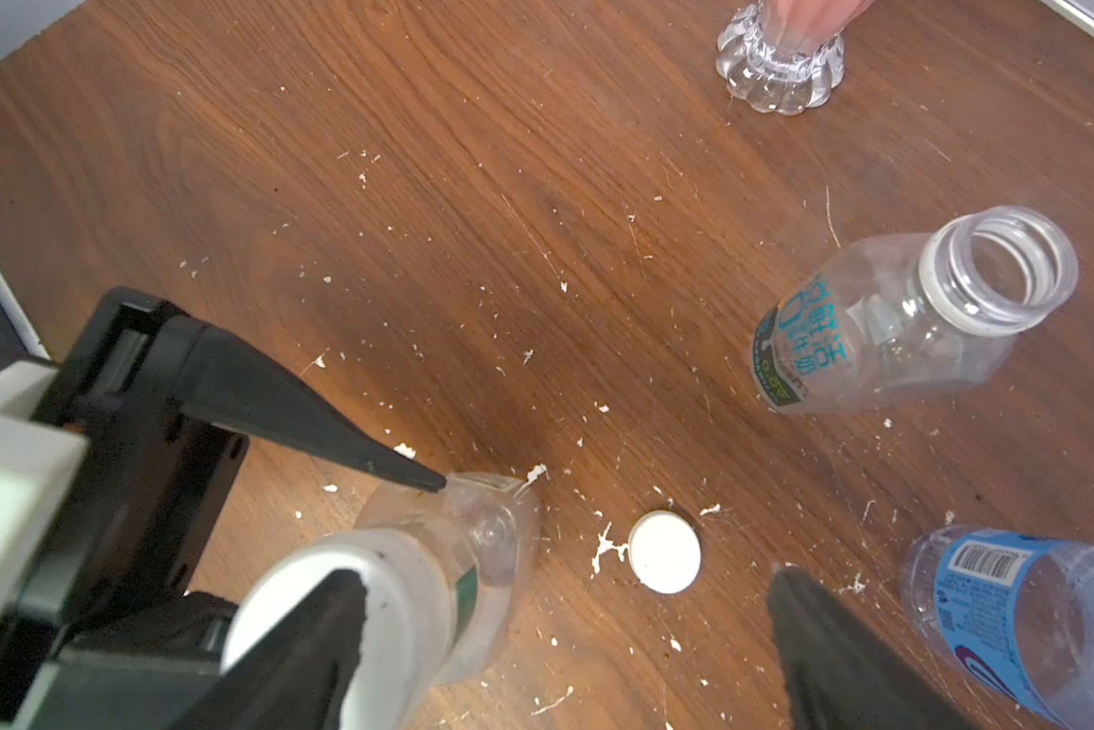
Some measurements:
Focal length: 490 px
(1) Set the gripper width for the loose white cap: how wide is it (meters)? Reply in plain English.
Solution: In reality, the loose white cap is 0.042 m wide.
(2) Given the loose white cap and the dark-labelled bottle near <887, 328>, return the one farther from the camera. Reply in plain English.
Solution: Checking the loose white cap against the dark-labelled bottle near <887, 328>, the farther from the camera turns out to be the loose white cap.
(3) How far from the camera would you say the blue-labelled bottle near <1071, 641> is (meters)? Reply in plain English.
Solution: From the lens, the blue-labelled bottle near <1071, 641> is about 0.175 m away.
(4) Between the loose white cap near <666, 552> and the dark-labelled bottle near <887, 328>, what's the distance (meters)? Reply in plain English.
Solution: The dark-labelled bottle near <887, 328> lies at a distance from the loose white cap of about 0.170 m.
